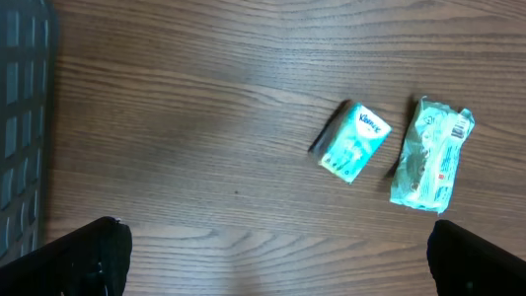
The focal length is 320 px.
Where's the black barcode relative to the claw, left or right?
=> right
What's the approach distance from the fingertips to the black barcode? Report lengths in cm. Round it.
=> 24
